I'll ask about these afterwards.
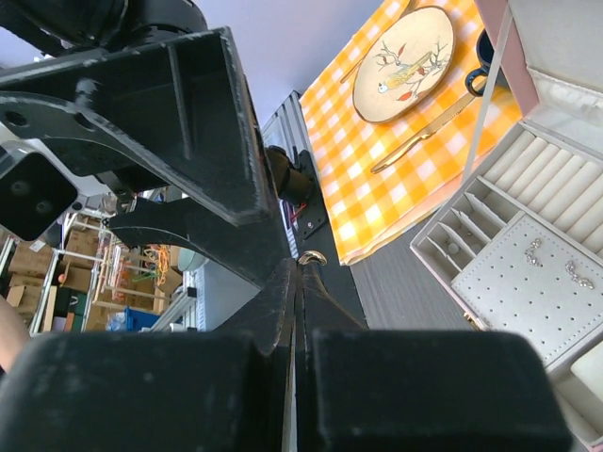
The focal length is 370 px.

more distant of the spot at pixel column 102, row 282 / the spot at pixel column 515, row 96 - The spot at pixel column 102, row 282.
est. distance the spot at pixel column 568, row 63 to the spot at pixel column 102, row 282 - 350.0 centimetres.
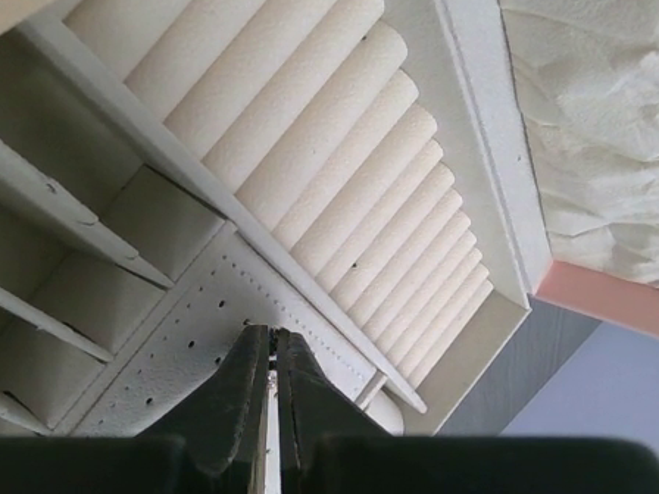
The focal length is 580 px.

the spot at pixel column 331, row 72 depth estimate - 13.7 centimetres.
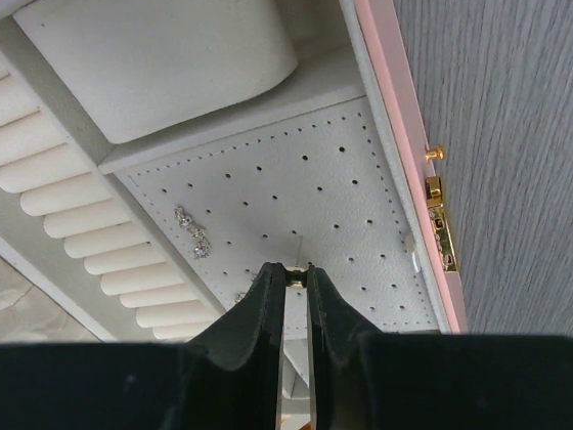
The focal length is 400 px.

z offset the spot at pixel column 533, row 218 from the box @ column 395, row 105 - 10.6 centimetres.
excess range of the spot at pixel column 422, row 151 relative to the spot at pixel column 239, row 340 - 6.9 centimetres.
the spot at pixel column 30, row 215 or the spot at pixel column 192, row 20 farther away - The spot at pixel column 30, row 215.
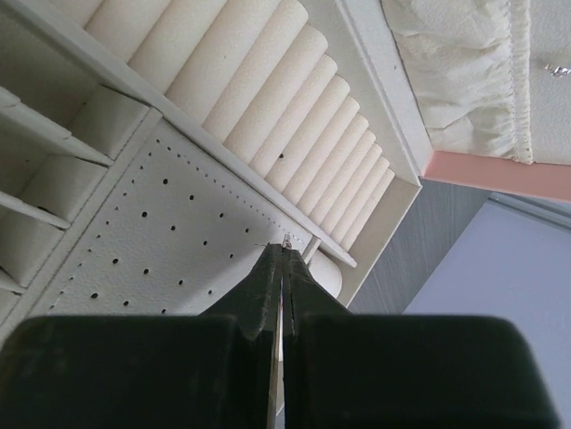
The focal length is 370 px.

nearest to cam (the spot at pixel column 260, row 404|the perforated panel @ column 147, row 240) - The spot at pixel column 260, row 404.
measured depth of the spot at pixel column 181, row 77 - 10.9 centimetres.
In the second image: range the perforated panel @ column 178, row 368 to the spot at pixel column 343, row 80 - 7.9 centimetres.
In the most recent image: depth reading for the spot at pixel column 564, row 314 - 53.6 centimetres.
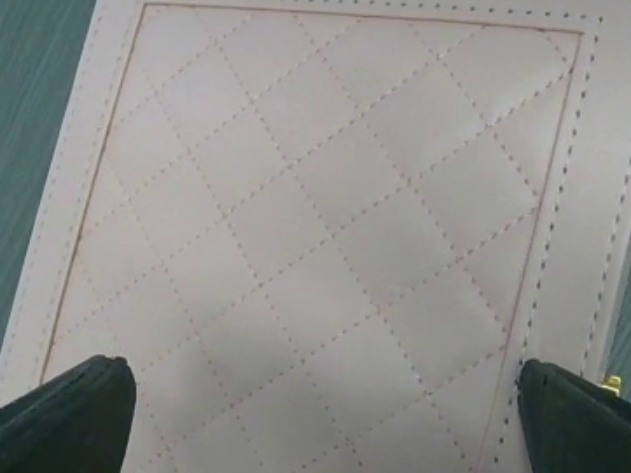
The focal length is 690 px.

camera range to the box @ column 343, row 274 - 16.7 centimetres.
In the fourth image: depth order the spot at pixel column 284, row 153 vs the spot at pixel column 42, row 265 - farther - The spot at pixel column 284, row 153.
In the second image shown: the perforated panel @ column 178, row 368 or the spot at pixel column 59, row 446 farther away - The perforated panel @ column 178, row 368.
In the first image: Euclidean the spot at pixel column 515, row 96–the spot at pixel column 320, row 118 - 47.1 centimetres.
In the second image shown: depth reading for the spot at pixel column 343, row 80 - 14.0 centimetres.
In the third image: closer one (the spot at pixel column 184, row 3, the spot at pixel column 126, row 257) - The spot at pixel column 184, row 3.
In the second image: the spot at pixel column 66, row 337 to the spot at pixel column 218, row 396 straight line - 3.7 centimetres.
